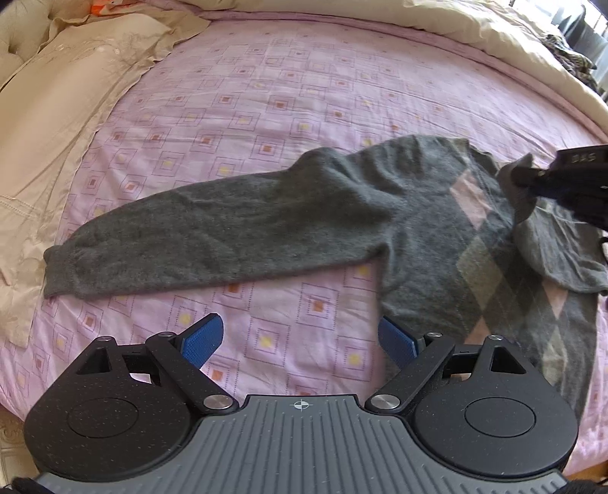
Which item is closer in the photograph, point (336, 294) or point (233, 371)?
point (233, 371)

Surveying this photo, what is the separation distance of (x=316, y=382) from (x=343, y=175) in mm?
212

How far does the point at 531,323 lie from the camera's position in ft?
0.84

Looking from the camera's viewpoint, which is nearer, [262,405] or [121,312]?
[262,405]

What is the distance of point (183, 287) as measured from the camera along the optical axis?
267mm

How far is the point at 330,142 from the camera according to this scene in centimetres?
33.5

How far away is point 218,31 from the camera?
473 millimetres

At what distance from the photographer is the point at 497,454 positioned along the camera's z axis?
36 mm

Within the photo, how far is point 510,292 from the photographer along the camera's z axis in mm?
269

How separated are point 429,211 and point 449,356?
0.839 ft

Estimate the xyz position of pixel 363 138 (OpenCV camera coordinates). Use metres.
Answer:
(0.081, -0.152, 0.344)

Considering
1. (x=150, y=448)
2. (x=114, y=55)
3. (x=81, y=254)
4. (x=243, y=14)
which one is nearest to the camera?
(x=150, y=448)

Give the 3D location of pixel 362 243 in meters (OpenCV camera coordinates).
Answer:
(0.062, -0.010, 0.282)

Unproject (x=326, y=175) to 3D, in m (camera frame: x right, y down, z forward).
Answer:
(0.026, -0.080, 0.282)

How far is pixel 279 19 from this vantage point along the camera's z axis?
1.617 ft

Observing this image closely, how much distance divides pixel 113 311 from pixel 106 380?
24.5 cm

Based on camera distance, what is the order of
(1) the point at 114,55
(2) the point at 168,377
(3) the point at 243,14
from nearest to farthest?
(2) the point at 168,377, (1) the point at 114,55, (3) the point at 243,14

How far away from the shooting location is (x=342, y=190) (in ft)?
0.93

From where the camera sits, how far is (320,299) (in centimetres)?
26.8

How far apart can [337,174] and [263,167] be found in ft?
0.30

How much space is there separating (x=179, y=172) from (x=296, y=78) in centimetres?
24.1

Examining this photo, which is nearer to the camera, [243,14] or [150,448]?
[150,448]

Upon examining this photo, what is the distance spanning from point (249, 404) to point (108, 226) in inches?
12.54
